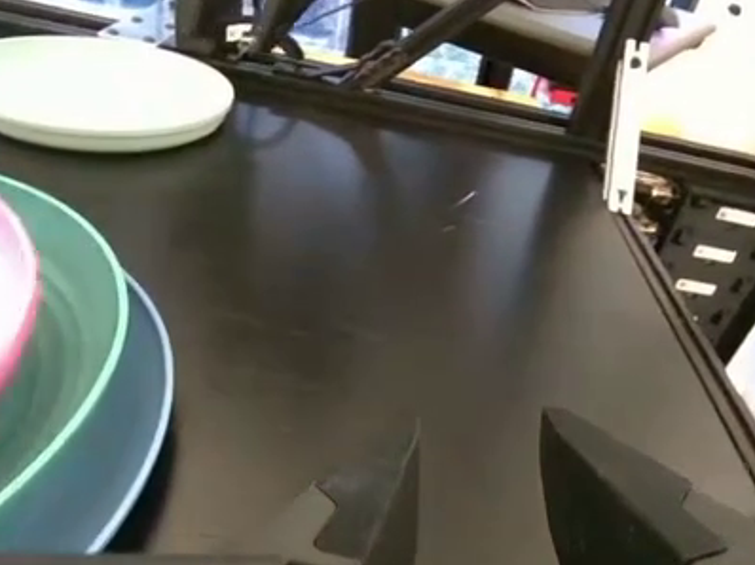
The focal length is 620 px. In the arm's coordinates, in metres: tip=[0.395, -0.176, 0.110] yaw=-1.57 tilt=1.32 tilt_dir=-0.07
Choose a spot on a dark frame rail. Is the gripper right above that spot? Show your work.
Dark frame rail: pixel (683, 332)
Going straight down, the gripper lands: below the image
Offset right in the image ~ 0.179 m
Offset up in the image ~ 0.225 m
Image right, in the arm's axes = (cos(yaw), sin(yaw)) = (cos(-1.57), sin(-1.57)) = (0.001, -1.000)
Image up, in the arm's axes = (-sin(yaw), cos(yaw)) = (1.000, 0.001)
Move = offset right * image right + offset up * image up = 0.179 * (0.001, -1.000) + 0.225 * (1.000, 0.001) = (0.225, -0.179) m
Goal = tip + move = (0.395, -0.176) + (0.225, -0.179) = (0.620, -0.355) m
Length of the move = sqrt(0.225**2 + (-0.179)**2) = 0.288 m
Lined up (within 0.02 m)? 0.288 >= 0.02, so no
